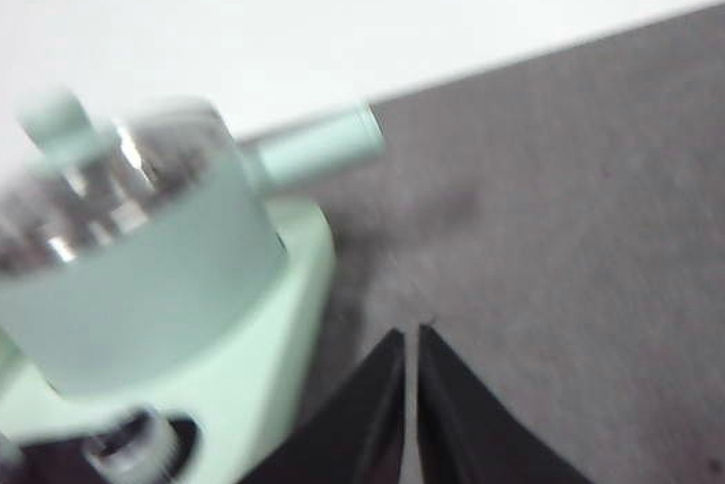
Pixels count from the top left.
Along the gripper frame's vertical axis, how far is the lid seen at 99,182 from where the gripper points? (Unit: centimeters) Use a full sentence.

The TCP, moving up or down in the gripper's own frame to center on the lid seen at 99,182, needs to go 4.0 cm down.

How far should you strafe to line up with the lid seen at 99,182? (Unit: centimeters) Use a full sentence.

Compared with the fingertips, the lid seen at 99,182 sits off to the side by 16.7 cm left.

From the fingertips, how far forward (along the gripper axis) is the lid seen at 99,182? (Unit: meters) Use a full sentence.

To be level with the lid seen at 99,182, the gripper must still advance 0.213 m.

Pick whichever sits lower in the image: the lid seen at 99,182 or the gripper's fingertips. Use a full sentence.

The gripper's fingertips are lower in the image.

